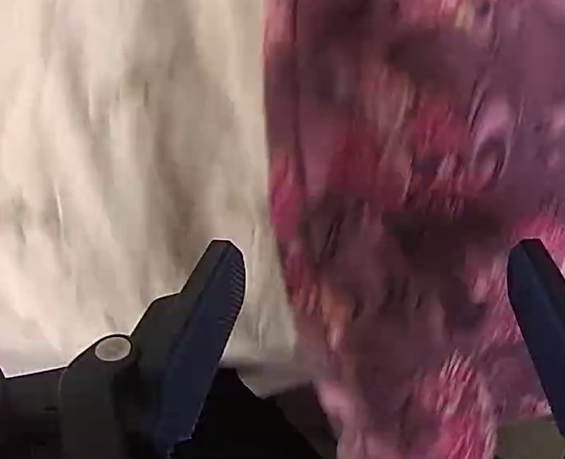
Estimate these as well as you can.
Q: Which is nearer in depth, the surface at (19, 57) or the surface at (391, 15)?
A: the surface at (19, 57)
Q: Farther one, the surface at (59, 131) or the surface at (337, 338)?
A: the surface at (337, 338)
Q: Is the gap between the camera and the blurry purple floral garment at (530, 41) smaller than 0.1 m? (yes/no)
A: no
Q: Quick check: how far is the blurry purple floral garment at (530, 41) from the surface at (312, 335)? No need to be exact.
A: 0.11 m
